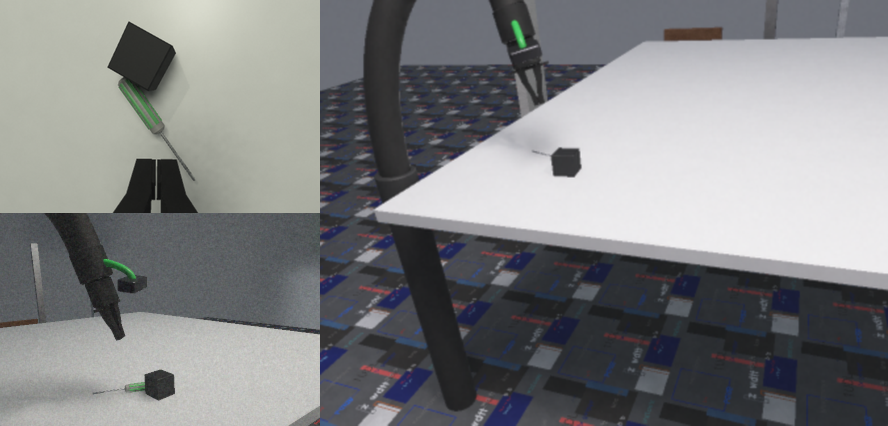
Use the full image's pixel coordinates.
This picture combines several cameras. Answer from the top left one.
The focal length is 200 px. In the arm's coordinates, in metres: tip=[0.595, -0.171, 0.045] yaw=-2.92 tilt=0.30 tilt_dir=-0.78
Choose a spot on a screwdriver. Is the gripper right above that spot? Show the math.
Screwdriver: pixel (147, 113)
Spot straight below the gripper: (174, 122)
Offset right in the image ≈ -0.031 m
Offset up in the image ≈ 0.013 m
Image right, in the arm's axes = (cos(yaw), sin(yaw)) = (cos(-2.92), sin(-2.92)) = (-0.976, -0.220)
Image up, in the arm's axes = (-sin(yaw), cos(yaw)) = (0.220, -0.976)
Move = offset right × image right + offset up × image up = -0.031 × (-0.976, -0.220) + 0.013 × (0.220, -0.976) = (0.033, -0.006) m
New position = tip + move = (0.595, -0.171) + (0.033, -0.006) = (0.628, -0.177) m
Distance to move = √(0.033² + (-0.006)²) = 0.034 m
Lined up (within 0.02 m)? 0.034 ≥ 0.02, so no
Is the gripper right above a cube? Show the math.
Cube: pixel (141, 57)
Spot straight below the gripper: (174, 122)
Offset right in the image ≈ -0.031 m
Offset up in the image ≈ 0.074 m
Image right, in the arm's axes = (cos(yaw), sin(yaw)) = (cos(-2.92), sin(-2.92)) = (-0.976, -0.220)
Image up, in the arm's axes = (-sin(yaw), cos(yaw)) = (0.220, -0.976)
Move = offset right × image right + offset up × image up = -0.031 × (-0.976, -0.220) + 0.074 × (0.220, -0.976) = (0.047, -0.065) m
New position = tip + move = (0.595, -0.171) + (0.047, -0.065) = (0.642, -0.236) m
Distance to move = √(0.047² + (-0.065)²) = 0.080 m
Lined up (within 0.02 m)? 0.080 ≥ 0.02, so no
